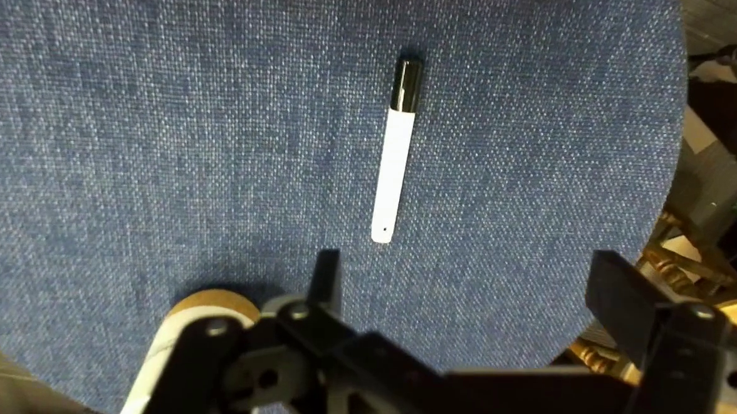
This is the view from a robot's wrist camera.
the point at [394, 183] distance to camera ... 34.2 cm
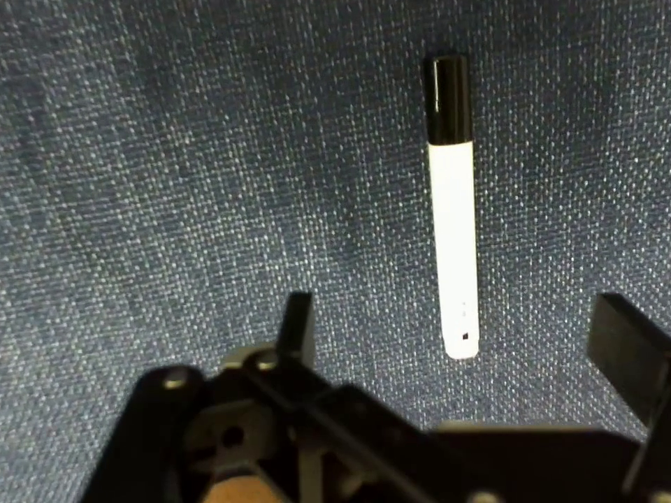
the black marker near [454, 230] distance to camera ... 22.4 cm
